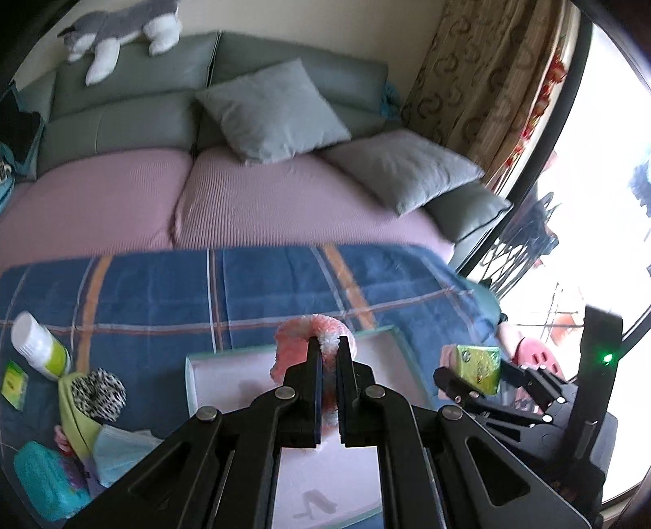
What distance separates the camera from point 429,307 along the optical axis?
0.438 meters

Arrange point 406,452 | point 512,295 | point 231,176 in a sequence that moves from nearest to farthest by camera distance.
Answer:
1. point 406,452
2. point 231,176
3. point 512,295

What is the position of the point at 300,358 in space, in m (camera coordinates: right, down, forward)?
(-0.012, 0.039, 0.120)

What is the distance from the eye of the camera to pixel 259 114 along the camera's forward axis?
598mm

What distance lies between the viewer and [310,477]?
21.6 cm

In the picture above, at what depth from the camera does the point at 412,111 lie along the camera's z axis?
1182mm

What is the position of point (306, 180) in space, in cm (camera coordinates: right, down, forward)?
(-5.0, -26.8, 63.6)

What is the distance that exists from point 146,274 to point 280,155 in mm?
519

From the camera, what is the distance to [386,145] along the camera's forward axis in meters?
0.701

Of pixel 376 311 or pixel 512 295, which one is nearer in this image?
pixel 376 311

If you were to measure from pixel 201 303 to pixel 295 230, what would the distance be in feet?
0.835

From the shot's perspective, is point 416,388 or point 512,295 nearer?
point 416,388

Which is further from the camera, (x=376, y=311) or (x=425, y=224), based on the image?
(x=425, y=224)

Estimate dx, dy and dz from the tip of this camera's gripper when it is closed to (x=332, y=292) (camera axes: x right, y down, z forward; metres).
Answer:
(0.014, -0.013, 0.280)

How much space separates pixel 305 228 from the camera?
522mm

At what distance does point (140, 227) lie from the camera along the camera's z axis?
40.6 cm

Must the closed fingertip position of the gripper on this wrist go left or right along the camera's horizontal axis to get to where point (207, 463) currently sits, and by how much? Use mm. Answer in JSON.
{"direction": "left", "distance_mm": 30}

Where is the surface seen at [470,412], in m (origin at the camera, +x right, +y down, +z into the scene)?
(0.100, 0.091, 0.132)

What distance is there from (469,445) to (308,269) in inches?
15.53

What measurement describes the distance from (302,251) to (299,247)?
0.014 meters

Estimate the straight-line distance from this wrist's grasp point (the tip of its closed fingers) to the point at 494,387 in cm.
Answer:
17.7

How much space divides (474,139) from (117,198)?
126.8 centimetres

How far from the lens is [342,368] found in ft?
0.309

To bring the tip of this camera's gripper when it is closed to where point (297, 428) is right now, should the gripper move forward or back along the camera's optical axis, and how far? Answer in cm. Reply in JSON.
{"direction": "back", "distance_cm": 6.4}

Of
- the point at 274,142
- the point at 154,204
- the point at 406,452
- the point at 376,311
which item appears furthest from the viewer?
the point at 274,142

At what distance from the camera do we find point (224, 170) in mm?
596

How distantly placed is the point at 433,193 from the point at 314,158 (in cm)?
40.2
